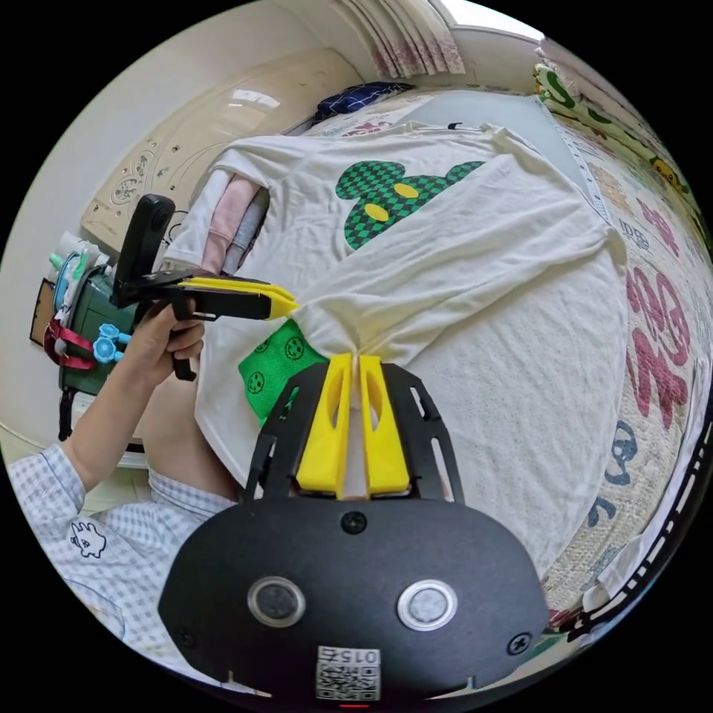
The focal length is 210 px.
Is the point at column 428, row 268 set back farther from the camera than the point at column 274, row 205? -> no
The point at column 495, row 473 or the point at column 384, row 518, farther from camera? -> point at column 495, row 473
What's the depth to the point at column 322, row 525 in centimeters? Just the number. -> 4.4
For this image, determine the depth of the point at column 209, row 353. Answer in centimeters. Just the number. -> 44.2
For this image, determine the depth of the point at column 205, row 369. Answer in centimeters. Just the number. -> 43.4
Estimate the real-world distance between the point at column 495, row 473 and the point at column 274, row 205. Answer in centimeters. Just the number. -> 74.1
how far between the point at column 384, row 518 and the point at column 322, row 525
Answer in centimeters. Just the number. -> 1.6
